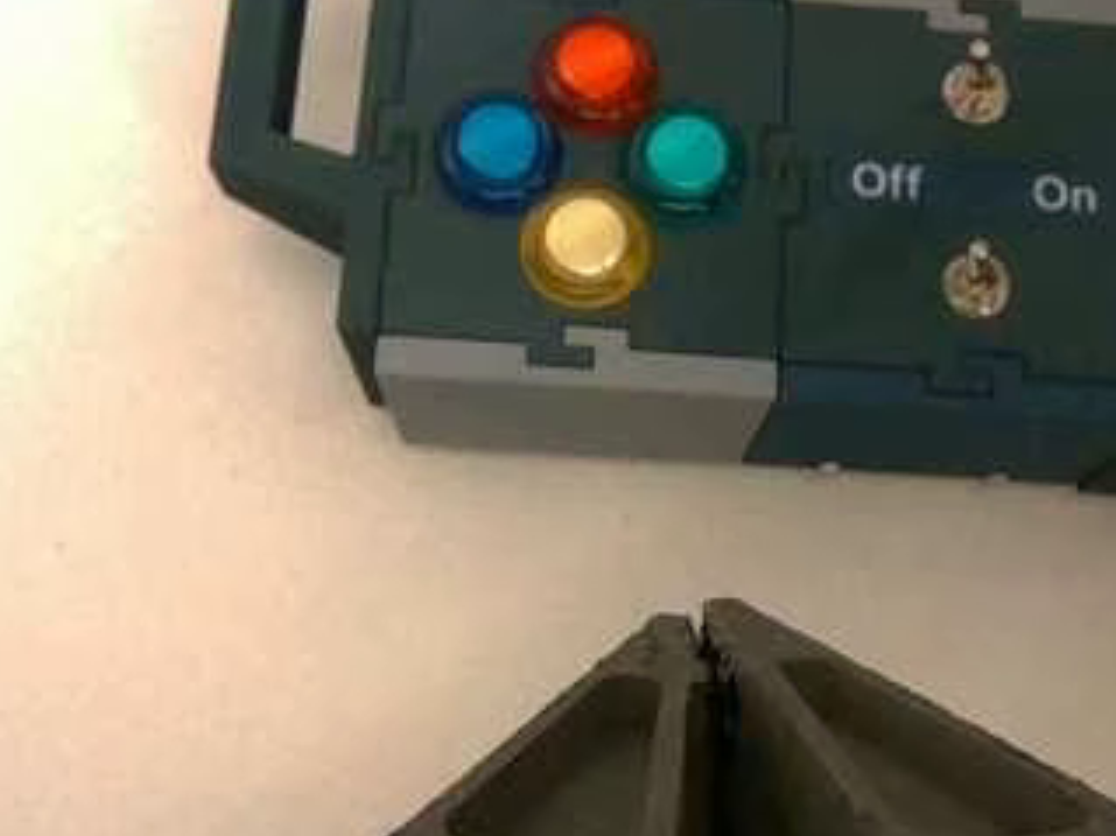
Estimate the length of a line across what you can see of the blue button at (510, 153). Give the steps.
True span: about 2.9 cm
Edges: (442, 153), (558, 153)
Span in pixels = 558 - 442 = 116 px
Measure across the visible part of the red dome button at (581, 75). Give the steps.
True span: about 3.0 cm
Edges: (537, 75), (655, 75)
Span in pixels = 655 - 537 = 118 px
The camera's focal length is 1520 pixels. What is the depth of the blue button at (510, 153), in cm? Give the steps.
Depth = focal length * true span / span in pixels = 1520 * 2.9 / 116 = 38.0 cm
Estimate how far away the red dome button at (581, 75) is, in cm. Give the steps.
Depth = focal length * true span / span in pixels = 1520 * 3.0 / 118 = 38.6 cm
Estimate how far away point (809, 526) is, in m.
0.45
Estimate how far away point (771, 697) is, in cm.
11.3
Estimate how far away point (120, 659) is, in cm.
43.4
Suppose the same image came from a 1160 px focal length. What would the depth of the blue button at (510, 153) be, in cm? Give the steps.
Depth = focal length * true span / span in pixels = 1160 * 2.9 / 116 = 29.0 cm
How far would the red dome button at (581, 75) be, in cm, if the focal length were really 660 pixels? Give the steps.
Depth = focal length * true span / span in pixels = 660 * 3.0 / 118 = 16.8 cm
